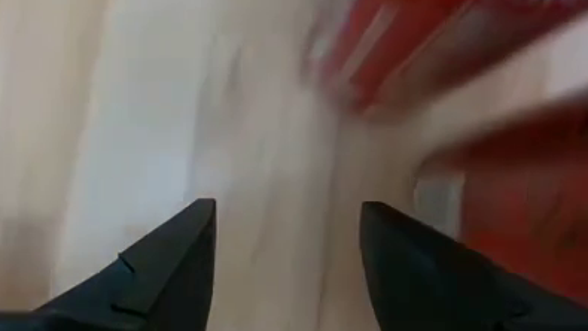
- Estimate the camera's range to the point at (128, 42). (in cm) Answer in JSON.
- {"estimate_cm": 18.2}
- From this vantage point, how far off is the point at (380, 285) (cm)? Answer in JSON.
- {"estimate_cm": 9.7}
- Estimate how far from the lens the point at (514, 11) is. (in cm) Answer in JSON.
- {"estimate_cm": 7.8}
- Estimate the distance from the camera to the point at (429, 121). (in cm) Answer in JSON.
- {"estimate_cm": 18.9}
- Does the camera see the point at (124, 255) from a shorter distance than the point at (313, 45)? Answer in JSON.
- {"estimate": true}
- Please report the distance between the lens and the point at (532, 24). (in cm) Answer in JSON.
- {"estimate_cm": 8.2}
